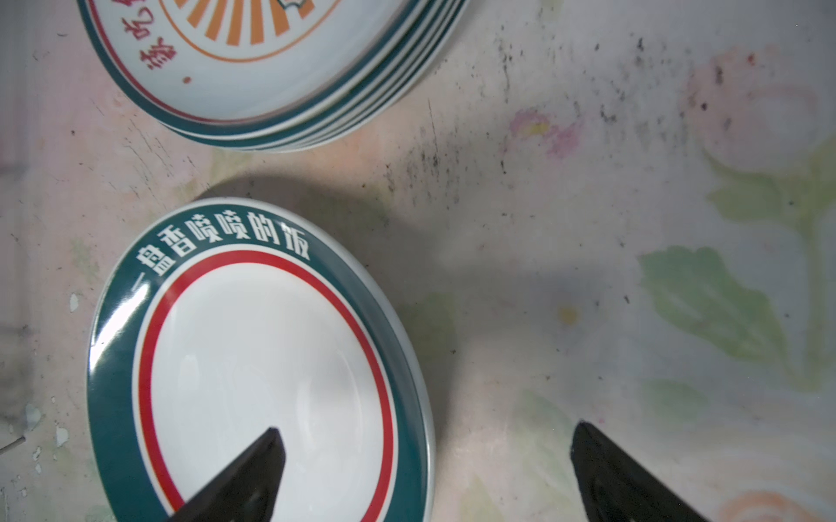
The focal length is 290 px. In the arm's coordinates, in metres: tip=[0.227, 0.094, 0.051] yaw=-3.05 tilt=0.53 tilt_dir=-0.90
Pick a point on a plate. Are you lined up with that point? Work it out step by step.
Plate: pixel (248, 330)
Where the gripper would land: (433, 421)
Error right in the image ≈ -0.107 m
Error up in the image ≈ 0.020 m
Image right, in the arm's axes = (cos(yaw), sin(yaw)) = (cos(-3.05), sin(-3.05)) = (-0.996, -0.091)
Image up, in the arm's axes = (-sin(yaw), cos(yaw)) = (0.091, -0.996)
Move = error right × image right + error up × image up = -0.107 × (-0.996, -0.091) + 0.020 × (0.091, -0.996) = (0.108, -0.010) m
New position = tip + move = (0.227, 0.094) + (0.108, -0.010) = (0.335, 0.084) m
Length of the move = √(0.108² + (-0.010)²) = 0.108 m
Lined up (within 0.02 m)? 0.108 ≥ 0.02, so no
